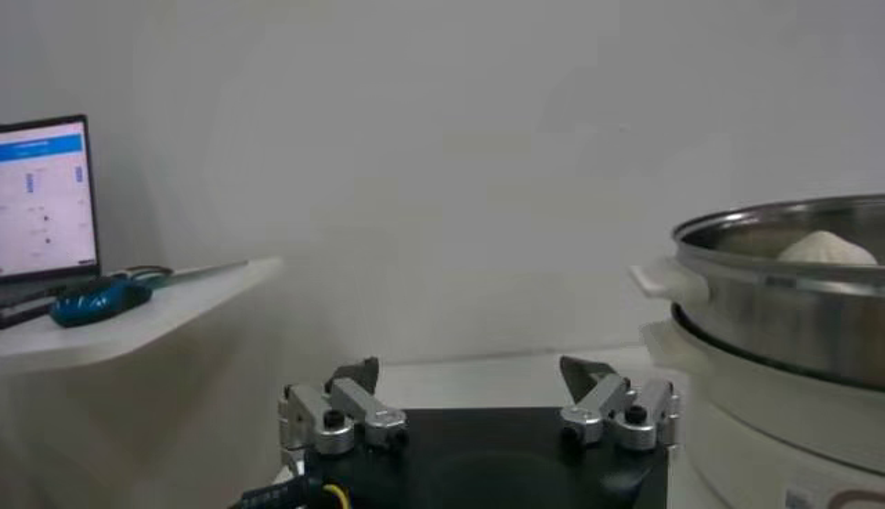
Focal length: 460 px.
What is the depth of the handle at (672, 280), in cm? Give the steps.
True span ~ 5.2 cm
Endpoints: (634, 280), (704, 280)
Apparent span = 704 - 634 = 70 px
Depth = focal length * true span / apparent span = 460 * 5.2 / 70 = 34.2 cm
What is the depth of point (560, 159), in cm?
67.2
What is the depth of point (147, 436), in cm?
85.4
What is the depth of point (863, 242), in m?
0.439
